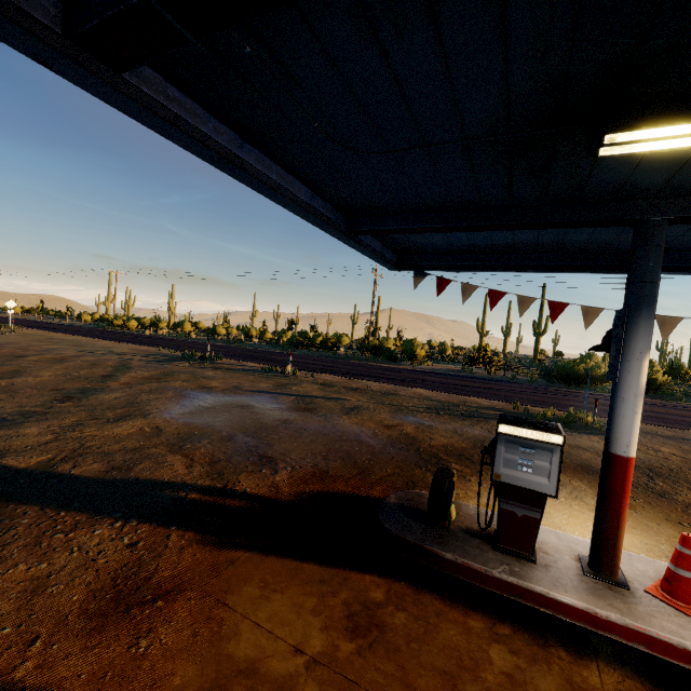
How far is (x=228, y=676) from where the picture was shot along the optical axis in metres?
2.57

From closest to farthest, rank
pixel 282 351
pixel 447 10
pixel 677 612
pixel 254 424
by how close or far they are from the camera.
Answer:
pixel 447 10 → pixel 677 612 → pixel 254 424 → pixel 282 351

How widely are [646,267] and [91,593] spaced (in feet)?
20.8

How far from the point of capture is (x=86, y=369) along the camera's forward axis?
1452 cm

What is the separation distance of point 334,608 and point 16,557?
324cm

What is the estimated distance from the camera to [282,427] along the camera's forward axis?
343 inches

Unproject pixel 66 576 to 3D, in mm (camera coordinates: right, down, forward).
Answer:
(-2707, 2236, 3352)

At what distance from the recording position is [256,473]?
598cm

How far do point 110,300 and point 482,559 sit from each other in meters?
86.1

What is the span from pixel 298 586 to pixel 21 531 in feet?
10.5

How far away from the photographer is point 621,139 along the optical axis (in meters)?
2.34

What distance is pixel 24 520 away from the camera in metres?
4.06

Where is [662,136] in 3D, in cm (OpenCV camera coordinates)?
(207, -137, 226)

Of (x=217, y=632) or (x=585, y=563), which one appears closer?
(x=217, y=632)

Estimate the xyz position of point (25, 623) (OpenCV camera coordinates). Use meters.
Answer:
(-2.63, 2.29, 2.84)

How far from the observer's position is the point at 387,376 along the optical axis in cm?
1891

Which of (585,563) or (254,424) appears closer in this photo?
(585,563)

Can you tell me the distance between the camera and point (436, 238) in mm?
5797

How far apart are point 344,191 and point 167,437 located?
6.18 metres

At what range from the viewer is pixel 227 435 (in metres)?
7.75

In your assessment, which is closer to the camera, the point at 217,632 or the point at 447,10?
the point at 447,10

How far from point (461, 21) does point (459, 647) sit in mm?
4485

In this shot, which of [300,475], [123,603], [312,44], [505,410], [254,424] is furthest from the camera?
[505,410]
